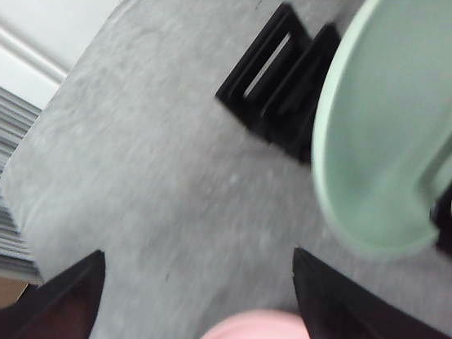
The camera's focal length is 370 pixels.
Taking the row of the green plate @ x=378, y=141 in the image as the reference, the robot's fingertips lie below it.
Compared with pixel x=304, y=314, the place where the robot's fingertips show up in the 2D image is higher.
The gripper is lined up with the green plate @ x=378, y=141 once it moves 11.7 centimetres to the right and 0.4 centimetres up.
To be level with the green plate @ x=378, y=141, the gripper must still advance 12.7 centimetres.
